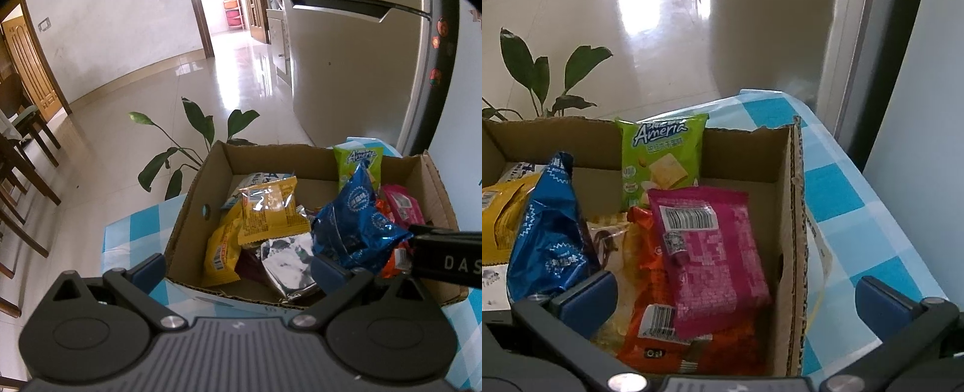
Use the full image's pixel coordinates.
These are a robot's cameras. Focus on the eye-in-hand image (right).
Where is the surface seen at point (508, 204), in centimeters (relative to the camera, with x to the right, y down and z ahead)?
(-14.4, 0.6, 21.9)

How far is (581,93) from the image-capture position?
0.949 meters

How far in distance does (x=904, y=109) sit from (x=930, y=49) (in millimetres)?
83

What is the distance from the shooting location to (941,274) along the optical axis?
1.155 feet

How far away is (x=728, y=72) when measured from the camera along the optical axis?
0.721 meters

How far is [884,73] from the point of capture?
16.31 inches

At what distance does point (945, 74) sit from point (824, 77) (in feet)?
0.450

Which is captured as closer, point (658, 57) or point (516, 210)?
point (516, 210)

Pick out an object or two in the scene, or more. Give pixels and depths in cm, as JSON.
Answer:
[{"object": "table", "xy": [850, 208], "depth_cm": 32.0}, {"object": "pink packet", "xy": [711, 253], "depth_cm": 20.1}, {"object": "cardboard box", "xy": [790, 248], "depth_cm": 19.9}]

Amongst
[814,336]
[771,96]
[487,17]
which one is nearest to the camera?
[814,336]

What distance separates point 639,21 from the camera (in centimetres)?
119.0

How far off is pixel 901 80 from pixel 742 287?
294 millimetres

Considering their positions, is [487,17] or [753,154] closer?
[753,154]

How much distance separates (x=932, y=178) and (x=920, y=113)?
7.0 cm

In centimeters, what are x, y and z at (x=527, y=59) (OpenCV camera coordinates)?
(-35.0, -24.1, 55.9)

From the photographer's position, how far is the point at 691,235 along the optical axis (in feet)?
0.660

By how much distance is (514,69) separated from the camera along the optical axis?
54.2 centimetres

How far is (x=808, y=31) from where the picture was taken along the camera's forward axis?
0.370 m
